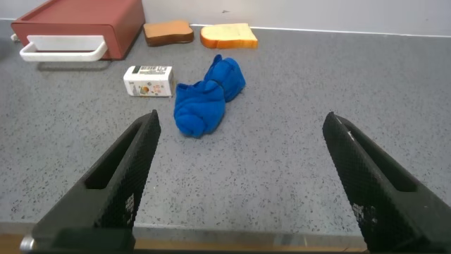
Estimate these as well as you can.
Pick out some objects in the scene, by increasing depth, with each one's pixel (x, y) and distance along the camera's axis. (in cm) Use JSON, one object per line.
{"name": "blue cloth", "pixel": [199, 108], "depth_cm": 32.0}
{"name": "blue cloth", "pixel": [227, 73], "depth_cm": 37.0}
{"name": "white eraser", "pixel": [139, 80], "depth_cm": 38.1}
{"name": "toy bread slice", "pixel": [162, 34], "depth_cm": 53.1}
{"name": "toy bread slice", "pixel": [225, 36], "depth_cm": 54.3}

